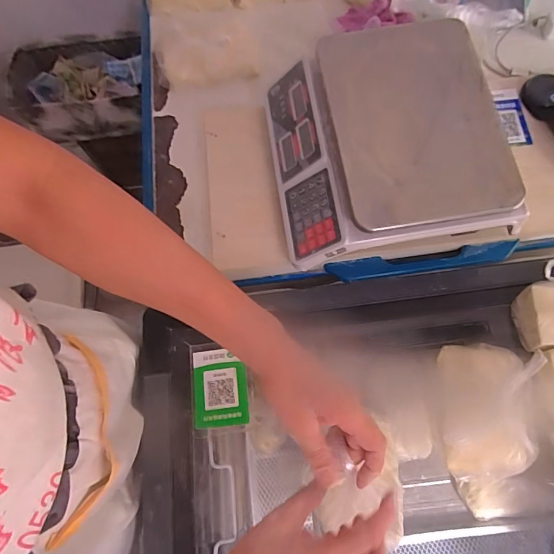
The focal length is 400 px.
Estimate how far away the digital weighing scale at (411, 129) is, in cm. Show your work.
Edges: (274, 172), (505, 134)
Real span ≈ 34.6 cm
Apparent span = √((505 − 274)² + (172 − 134)²) = 234 px
Depth = focal length × real span / apparent span = 400 × 34.6 / 234 = 59.1 cm
